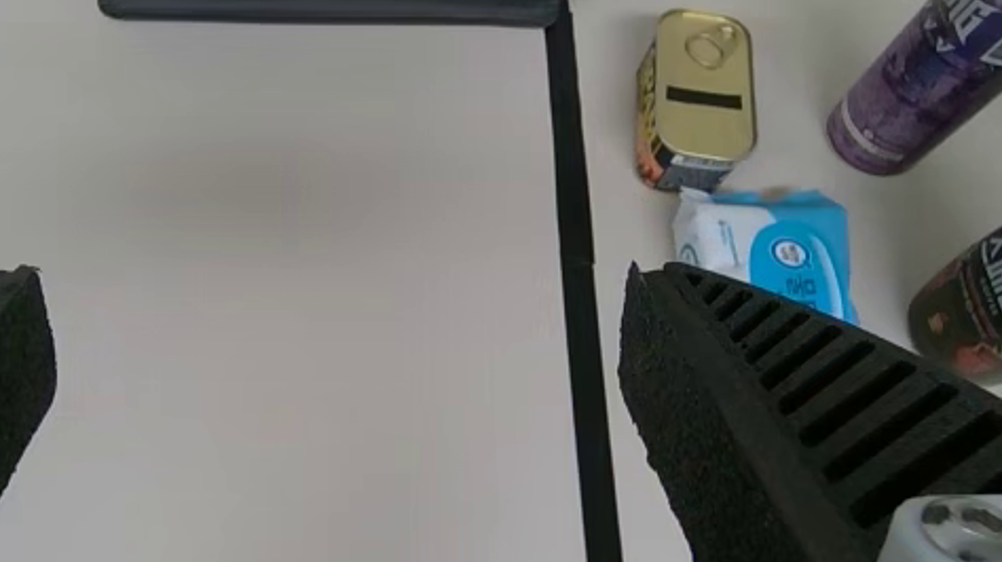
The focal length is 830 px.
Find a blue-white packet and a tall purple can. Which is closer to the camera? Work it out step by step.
Blue-white packet: at (783, 246), depth ≈ 42.3 cm
Tall purple can: at (998, 15), depth ≈ 38.2 cm
Compare the depths: 38.2 < 42.3
Closer: tall purple can
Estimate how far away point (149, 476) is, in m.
0.420
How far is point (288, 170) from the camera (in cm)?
49.7
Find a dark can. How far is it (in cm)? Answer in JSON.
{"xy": [990, 320], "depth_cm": 39.7}
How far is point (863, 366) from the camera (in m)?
0.085
